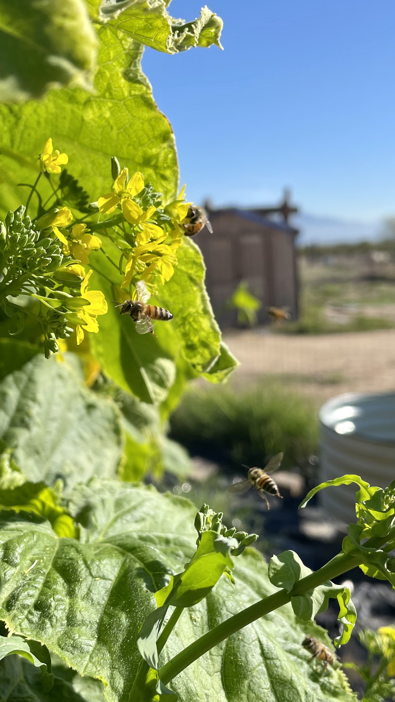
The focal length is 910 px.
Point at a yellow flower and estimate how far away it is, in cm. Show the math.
Pixel: (90, 309)
Opposite edges: (79, 344), (92, 271)
Size in pixels = √((92 - 79)² + (344 - 271)²) = 74 px
Real size ≈ 2.0 cm
Depth = focal length × real size / size in pixels = 910 × 2.0 / 74 = 24.6 cm
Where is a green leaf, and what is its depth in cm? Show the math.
Pixel: (313, 597)
Opposite edges: (270, 559), (353, 626)
Size in pixels = √((353 - 270)² + (626 - 559)²) = 107 px
Real size ≈ 2.8 cm
Depth = focal length × real size / size in pixels = 910 × 2.8 / 107 = 23.8 cm
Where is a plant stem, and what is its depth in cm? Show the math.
Pixel: (255, 614)
Opposite edges: (159, 672), (359, 557)
Size in pixels = √((359 - 159)² + (672 - 557)²) = 231 px
Real size ≈ 6.1 cm
Depth = focal length × real size / size in pixels = 910 × 6.1 / 231 = 24.0 cm
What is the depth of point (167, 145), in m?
0.265
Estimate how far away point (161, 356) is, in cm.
28.4
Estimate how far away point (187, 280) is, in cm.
27.1
